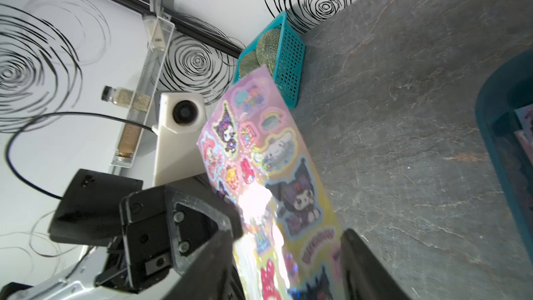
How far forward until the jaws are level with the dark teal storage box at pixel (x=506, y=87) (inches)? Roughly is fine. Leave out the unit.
5
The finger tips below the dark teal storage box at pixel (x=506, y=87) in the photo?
yes
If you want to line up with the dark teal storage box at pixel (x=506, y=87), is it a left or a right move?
right
